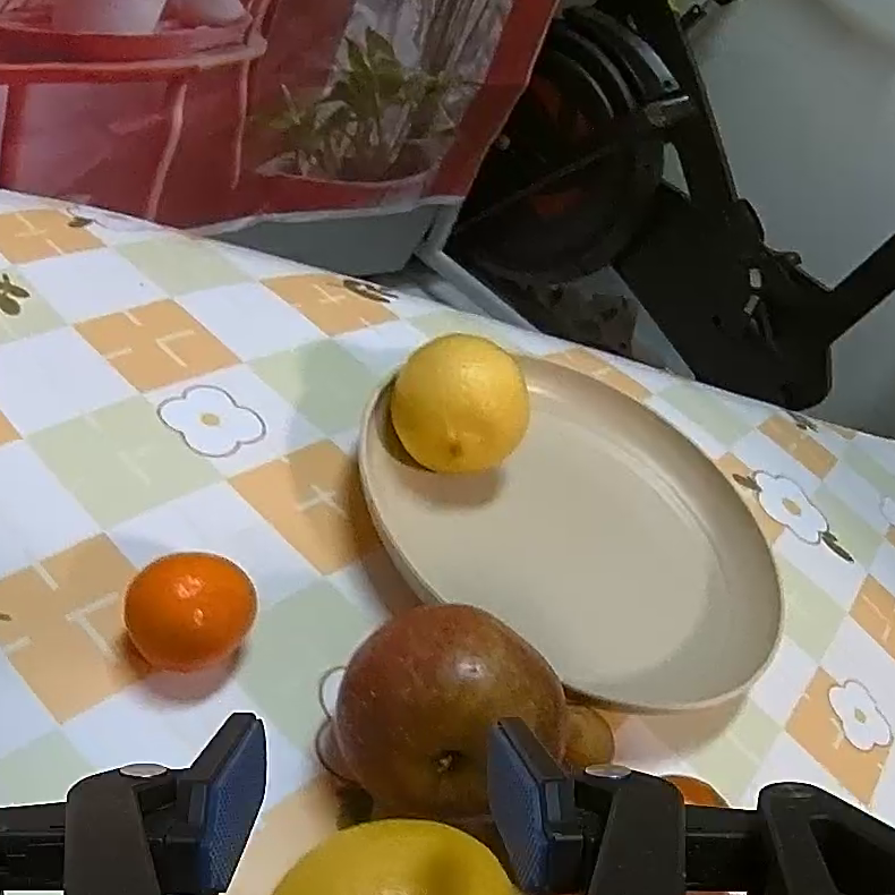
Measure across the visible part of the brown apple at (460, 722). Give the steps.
Real size: about 6.4 cm
Opposite edges: (371, 806), (536, 652)
Apparent size = sqrt((536 - 371)^2 + (806 - 652)^2) = 226 px
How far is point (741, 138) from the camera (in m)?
1.308
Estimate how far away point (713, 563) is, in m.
0.377
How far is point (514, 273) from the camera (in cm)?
143.9
